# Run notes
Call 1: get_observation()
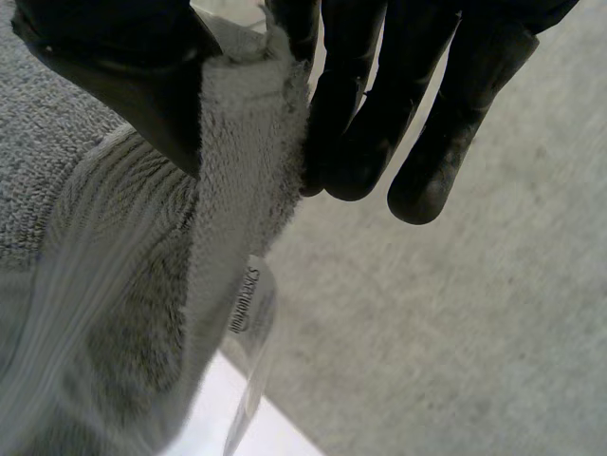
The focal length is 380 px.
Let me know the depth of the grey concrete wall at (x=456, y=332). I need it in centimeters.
65.5 centimeters
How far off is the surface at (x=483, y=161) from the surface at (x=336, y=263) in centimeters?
30.9 centimeters
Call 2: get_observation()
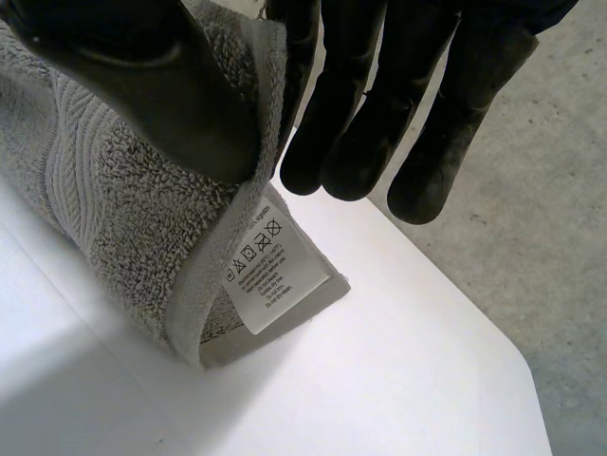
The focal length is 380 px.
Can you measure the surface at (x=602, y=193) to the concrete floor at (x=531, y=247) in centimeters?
12.2 centimeters
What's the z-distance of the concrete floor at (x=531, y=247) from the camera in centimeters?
59.6 centimeters
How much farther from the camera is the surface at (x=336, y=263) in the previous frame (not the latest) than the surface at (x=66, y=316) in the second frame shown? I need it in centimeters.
47.9 centimeters
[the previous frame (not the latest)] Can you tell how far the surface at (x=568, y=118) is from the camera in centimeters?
61.6 centimeters
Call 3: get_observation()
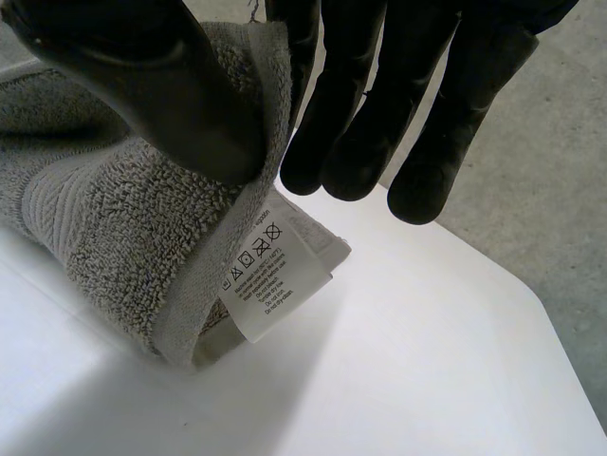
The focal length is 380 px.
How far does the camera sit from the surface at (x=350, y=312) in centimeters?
31.3 centimeters
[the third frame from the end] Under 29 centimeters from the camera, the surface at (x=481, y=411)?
no
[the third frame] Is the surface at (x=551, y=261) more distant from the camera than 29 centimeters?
yes
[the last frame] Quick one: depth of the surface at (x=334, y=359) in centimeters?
26.0 centimeters
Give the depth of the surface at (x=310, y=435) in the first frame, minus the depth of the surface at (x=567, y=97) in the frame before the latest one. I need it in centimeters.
17.1 centimeters
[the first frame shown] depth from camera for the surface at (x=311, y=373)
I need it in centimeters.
69.5 centimeters
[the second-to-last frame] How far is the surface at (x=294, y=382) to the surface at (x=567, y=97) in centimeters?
55.4 centimeters
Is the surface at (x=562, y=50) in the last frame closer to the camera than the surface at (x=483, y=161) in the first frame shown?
yes
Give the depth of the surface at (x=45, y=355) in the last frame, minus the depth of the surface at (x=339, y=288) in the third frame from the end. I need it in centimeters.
-50.8 centimeters
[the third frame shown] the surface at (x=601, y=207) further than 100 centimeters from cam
no
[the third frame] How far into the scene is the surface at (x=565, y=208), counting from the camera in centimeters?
58.8 centimeters
